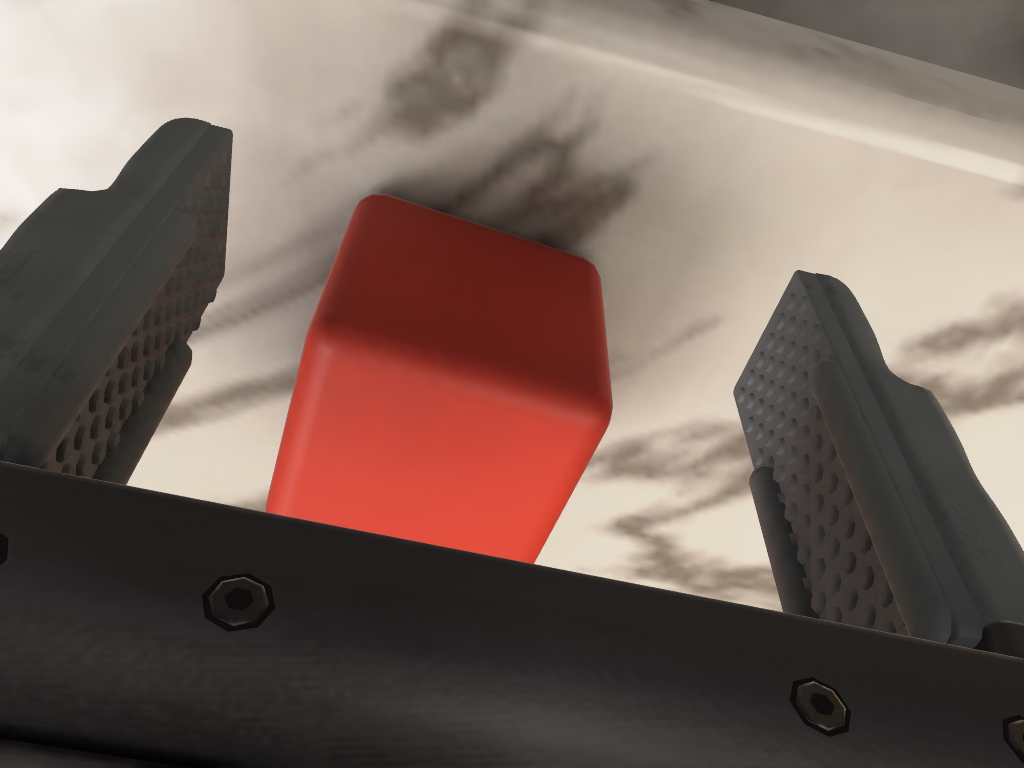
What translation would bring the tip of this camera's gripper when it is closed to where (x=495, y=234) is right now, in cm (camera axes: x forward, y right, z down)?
(4.8, -0.3, -1.5)

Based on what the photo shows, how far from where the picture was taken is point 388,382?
0.16 meters

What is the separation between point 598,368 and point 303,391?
0.06 meters

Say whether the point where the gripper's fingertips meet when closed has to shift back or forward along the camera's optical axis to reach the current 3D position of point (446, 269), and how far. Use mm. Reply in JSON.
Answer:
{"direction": "forward", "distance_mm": 29}

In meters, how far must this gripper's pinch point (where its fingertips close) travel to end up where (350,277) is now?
0.03

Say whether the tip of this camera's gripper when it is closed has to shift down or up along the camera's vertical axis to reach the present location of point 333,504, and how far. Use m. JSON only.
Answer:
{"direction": "down", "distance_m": 0.044}

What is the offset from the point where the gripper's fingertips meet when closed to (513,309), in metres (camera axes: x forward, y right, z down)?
(0.026, 0.001, 0.004)

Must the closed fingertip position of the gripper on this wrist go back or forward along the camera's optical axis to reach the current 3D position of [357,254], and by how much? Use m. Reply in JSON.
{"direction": "forward", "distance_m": 0.023}

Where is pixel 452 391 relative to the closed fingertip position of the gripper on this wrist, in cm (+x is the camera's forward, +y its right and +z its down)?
(0.8, -1.0, 2.1)

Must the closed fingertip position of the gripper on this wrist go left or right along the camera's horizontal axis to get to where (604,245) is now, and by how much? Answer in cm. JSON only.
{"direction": "right", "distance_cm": 2.3}

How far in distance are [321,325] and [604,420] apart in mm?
55

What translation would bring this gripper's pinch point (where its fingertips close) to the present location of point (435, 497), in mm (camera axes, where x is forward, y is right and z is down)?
(25, -14, 42)

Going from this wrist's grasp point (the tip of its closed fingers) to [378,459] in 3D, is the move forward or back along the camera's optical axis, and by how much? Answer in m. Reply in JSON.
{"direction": "forward", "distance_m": 0.019}

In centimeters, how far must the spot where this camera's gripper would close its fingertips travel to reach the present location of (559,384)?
2.5

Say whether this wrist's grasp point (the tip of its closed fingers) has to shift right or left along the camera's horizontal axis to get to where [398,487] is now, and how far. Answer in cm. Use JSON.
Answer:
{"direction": "left", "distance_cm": 2.2}

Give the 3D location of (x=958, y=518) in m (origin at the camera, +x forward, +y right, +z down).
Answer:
(0.104, 0.053, 0.016)

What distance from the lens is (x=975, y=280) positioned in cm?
21.1

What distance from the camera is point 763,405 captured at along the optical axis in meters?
0.15

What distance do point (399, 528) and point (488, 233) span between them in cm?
6.9

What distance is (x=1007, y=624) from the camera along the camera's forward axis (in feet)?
0.30
